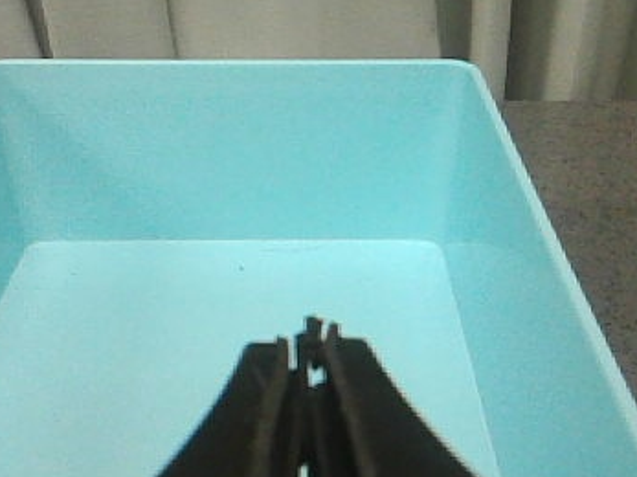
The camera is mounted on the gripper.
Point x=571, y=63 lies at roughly 25.5 inches from the camera.
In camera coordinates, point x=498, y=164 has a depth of 14.3 inches.
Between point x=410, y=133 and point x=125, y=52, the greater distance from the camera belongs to point x=125, y=52.
